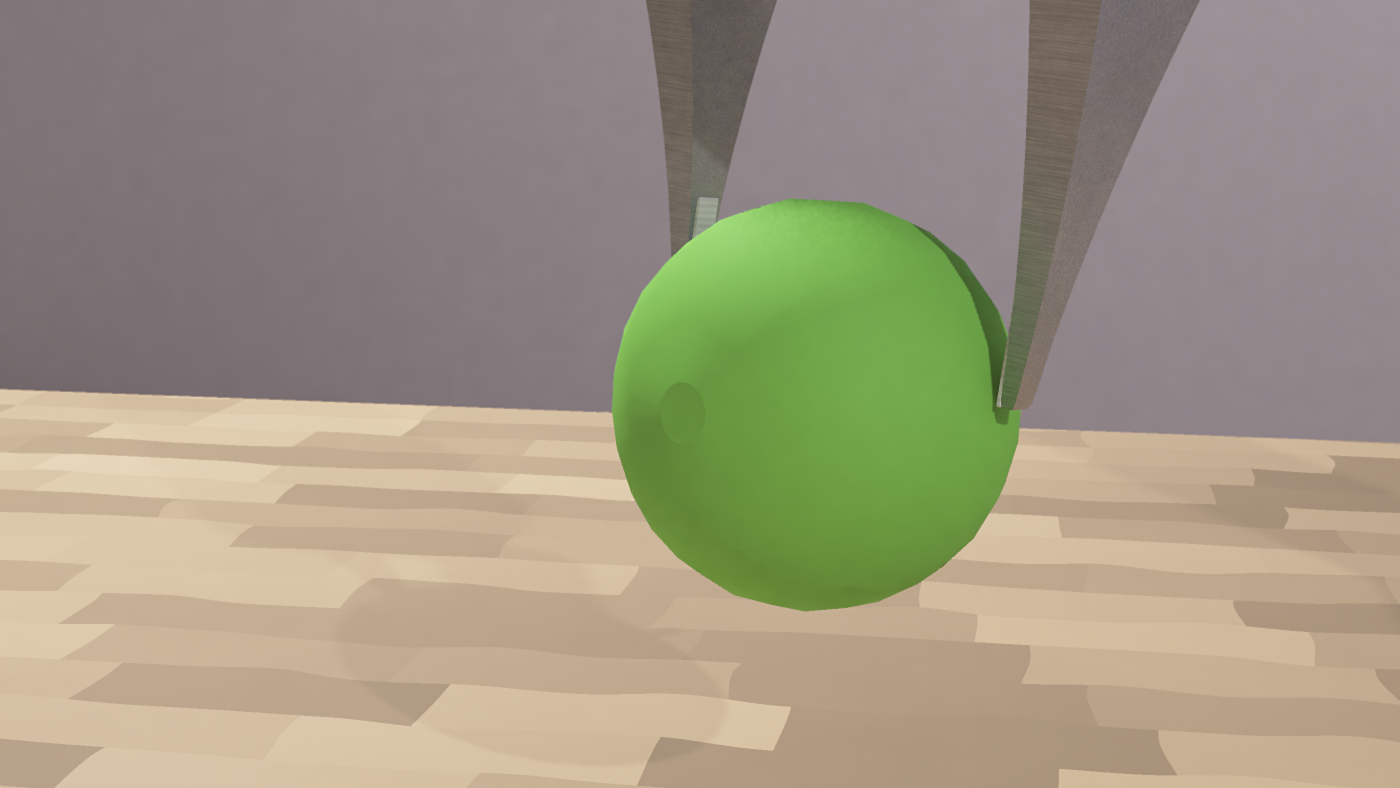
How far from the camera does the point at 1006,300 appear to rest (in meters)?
2.959

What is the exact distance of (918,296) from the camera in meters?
0.331

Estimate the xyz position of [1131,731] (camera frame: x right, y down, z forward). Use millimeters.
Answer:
(100, 78, 444)

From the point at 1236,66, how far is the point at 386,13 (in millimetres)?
1466

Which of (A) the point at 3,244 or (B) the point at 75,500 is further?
(A) the point at 3,244

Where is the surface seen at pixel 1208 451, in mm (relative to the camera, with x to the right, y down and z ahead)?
(191, 22, 719)

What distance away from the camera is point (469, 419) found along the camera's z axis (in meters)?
0.771

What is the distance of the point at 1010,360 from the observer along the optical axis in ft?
1.090

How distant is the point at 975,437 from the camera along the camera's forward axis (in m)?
0.334

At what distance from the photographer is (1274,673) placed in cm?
48.2

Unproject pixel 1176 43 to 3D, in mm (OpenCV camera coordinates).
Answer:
(81, -59, 325)

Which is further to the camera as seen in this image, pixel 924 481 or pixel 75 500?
pixel 75 500

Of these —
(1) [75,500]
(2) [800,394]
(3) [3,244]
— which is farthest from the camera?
(3) [3,244]

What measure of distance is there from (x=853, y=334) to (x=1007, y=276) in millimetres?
2670

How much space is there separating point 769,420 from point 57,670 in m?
0.243

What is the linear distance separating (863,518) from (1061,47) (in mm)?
85

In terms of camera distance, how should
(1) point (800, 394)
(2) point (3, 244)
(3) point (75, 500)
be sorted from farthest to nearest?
(2) point (3, 244), (3) point (75, 500), (1) point (800, 394)

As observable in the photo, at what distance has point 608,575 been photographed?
1.847 ft

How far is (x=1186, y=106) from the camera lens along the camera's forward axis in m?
2.787

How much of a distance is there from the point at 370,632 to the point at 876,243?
0.755ft

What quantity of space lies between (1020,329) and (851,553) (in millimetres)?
48

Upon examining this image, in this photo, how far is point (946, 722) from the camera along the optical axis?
0.449m
